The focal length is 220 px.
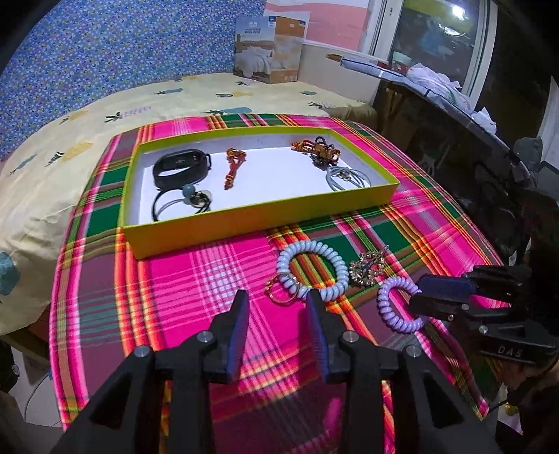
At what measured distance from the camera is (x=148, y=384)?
51 mm

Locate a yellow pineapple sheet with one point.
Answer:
(52, 157)

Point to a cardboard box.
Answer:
(270, 49)

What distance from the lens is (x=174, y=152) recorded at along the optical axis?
21.3 centimetres

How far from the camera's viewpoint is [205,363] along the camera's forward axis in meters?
0.07

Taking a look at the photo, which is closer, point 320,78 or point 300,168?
point 300,168

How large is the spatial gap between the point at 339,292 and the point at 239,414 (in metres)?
0.10

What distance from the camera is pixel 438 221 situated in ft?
0.82

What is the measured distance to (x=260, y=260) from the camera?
0.526 ft

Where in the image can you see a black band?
[181, 166]

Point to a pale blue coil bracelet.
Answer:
(311, 269)

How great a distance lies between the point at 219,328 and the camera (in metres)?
0.09

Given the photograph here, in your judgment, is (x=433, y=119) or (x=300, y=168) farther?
(x=433, y=119)

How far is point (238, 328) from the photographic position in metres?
0.09

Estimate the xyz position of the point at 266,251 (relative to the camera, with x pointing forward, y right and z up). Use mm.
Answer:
(167, -8, -9)

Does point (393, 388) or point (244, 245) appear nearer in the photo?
point (393, 388)

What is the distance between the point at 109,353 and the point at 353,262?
19.4 cm

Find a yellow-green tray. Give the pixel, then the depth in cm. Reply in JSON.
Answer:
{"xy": [244, 220], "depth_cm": 15.8}

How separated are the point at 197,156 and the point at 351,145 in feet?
0.69

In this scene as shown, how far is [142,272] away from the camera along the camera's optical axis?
134 millimetres

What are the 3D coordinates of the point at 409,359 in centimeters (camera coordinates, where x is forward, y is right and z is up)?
(6.0, 5.0, -4.5)

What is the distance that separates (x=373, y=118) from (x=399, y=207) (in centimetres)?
109.6

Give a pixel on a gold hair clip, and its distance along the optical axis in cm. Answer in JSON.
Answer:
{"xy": [367, 267], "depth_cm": 16.0}
